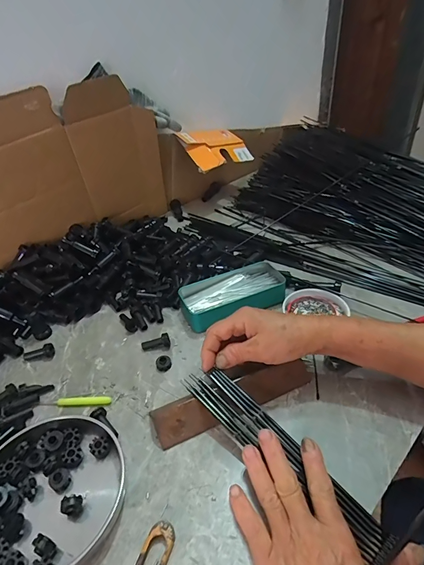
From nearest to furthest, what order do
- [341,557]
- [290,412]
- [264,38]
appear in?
1. [341,557]
2. [290,412]
3. [264,38]

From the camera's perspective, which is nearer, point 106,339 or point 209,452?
point 209,452

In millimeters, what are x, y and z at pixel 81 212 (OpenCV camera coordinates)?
(-252, -135, 676)

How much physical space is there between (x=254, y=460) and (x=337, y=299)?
275 millimetres

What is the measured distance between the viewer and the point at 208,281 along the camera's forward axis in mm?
533

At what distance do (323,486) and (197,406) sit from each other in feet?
0.457

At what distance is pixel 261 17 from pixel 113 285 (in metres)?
0.997

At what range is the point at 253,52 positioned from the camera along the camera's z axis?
119.4cm

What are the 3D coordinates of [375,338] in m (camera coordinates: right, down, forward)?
(0.166, 0.057, 0.356)

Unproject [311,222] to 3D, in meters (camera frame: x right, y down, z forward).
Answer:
(0.193, -0.117, 0.685)

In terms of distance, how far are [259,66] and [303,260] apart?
37.92 inches

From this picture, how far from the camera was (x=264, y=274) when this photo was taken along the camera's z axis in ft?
1.819

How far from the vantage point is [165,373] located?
44.0 cm

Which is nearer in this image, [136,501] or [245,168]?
[136,501]

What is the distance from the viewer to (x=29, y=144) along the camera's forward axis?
552mm

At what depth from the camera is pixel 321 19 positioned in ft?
3.377

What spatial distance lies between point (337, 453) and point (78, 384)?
30.6 centimetres

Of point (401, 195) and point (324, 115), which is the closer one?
point (401, 195)

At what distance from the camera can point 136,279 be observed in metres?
0.589

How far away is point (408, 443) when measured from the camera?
35.2 centimetres

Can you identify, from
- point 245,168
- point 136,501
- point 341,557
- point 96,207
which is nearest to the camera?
point 341,557

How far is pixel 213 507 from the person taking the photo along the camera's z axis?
31.9 cm

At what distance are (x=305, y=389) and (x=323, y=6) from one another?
1.135m
